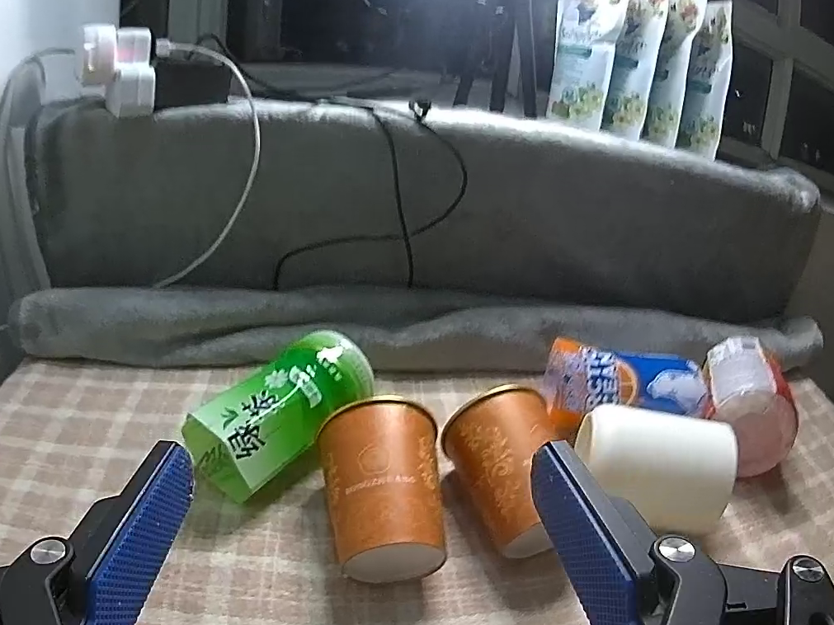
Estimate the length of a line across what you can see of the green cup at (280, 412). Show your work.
Physical size ≈ 5.7 cm
Opposite edges: (250, 374), (310, 450)
Size in pixels = √((310 − 250)² + (450 − 374)²) = 97 px
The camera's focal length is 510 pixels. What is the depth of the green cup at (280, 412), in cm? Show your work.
Distance = focal length × physical size ÷ size in pixels = 510 × 5.7 ÷ 97 = 30.0 cm
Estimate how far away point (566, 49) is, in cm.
52.4
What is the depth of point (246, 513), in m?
0.27
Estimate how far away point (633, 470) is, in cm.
24.4
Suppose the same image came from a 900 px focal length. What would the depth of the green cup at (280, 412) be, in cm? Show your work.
Distance = focal length × physical size ÷ size in pixels = 900 × 5.7 ÷ 97 = 52.9 cm
